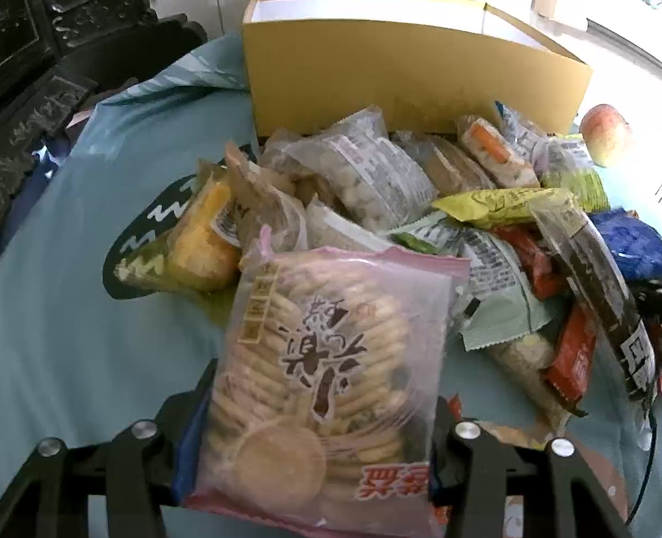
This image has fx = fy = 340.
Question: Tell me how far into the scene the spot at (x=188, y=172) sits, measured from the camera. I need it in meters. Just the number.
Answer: 0.267

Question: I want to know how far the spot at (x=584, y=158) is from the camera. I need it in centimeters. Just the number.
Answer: 25.0

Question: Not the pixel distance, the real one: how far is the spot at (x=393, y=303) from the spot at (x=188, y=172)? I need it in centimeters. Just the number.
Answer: 24.1

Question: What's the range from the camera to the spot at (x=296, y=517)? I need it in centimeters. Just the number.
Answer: 6.5

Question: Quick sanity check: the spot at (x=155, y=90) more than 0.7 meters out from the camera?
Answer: no

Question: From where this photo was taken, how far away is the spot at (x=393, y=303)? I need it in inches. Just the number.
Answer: 3.7

